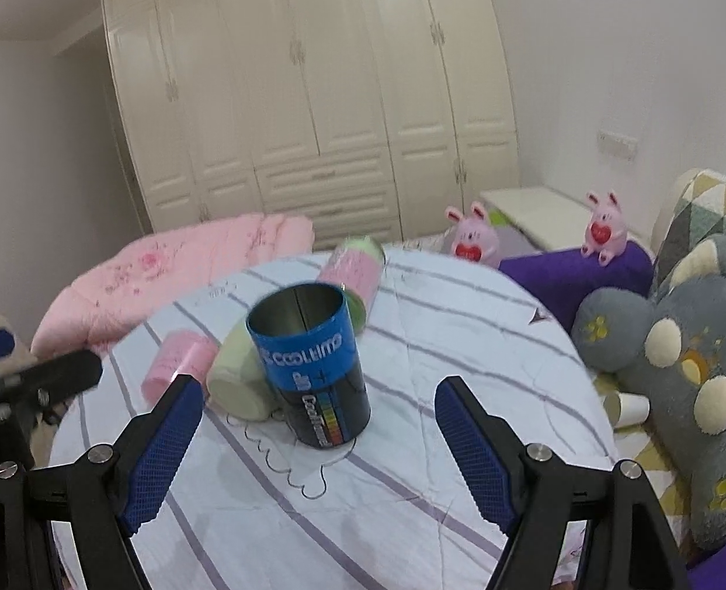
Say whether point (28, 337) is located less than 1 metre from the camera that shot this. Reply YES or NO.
NO.
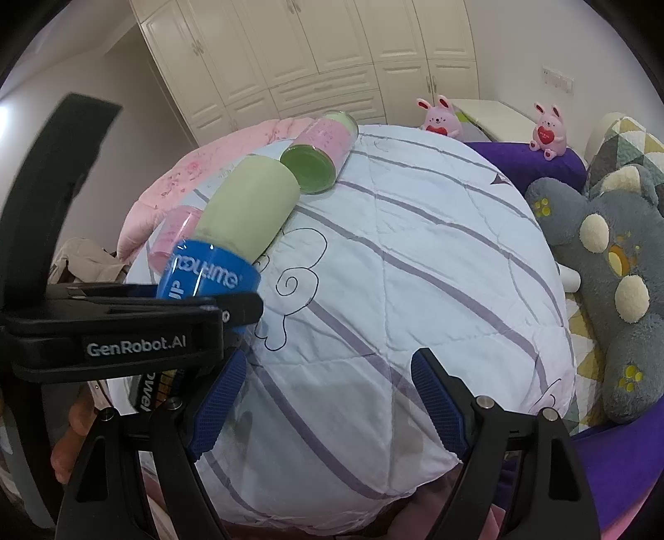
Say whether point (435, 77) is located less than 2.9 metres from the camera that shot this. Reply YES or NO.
YES.
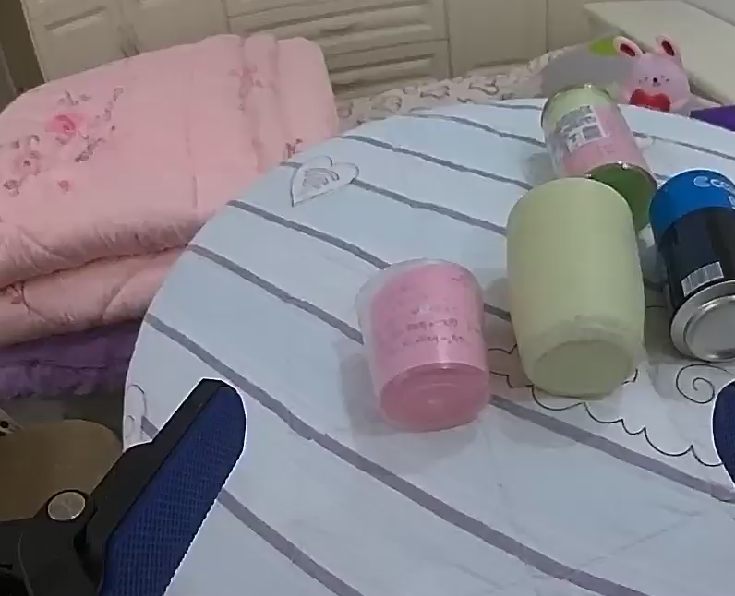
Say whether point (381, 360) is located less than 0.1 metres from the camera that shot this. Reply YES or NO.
NO.
